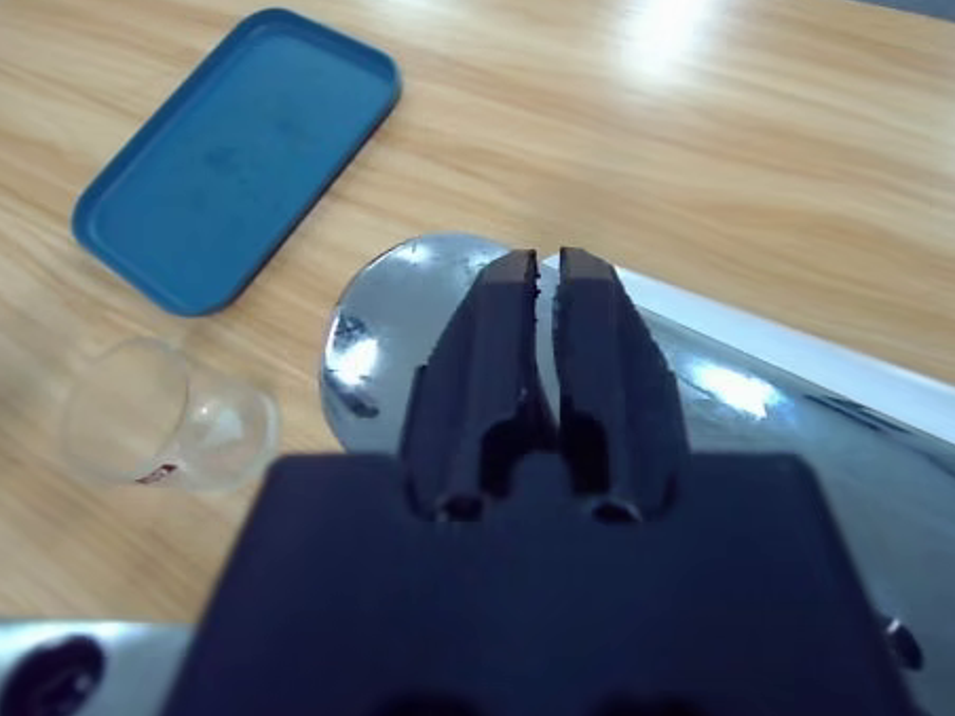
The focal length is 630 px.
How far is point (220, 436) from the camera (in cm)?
33.1
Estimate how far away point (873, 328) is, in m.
0.34
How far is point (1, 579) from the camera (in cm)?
37.5
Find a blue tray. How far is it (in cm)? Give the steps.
Position in the image: (189, 212)
Opposite edges: (129, 281), (336, 32)
Span in pixels = sqrt((336 - 129)^2 + (281 - 32)^2) = 324 px
Real span ≈ 23.6 cm
Distance = focal length * real span / span in pixels = 630 * 23.6 / 324 = 45.9 cm
